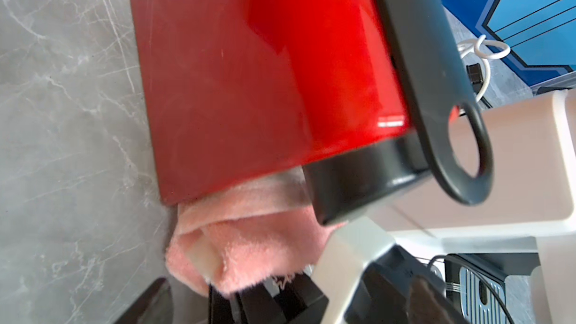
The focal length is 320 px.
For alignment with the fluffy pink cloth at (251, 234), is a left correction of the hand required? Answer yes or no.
yes
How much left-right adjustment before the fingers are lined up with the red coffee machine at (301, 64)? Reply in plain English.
Best guess: 0.1 inches right.
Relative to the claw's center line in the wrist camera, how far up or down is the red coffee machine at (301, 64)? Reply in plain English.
Roughly 2.1 inches up.
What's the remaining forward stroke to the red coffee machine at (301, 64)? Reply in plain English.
1.7 inches in the pointing direction.
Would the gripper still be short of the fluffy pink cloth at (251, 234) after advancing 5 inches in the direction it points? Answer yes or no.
no
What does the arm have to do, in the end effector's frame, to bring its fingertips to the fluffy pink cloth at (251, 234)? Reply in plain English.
Move 0.9 inches left, 1.6 inches down and 2.4 inches forward.
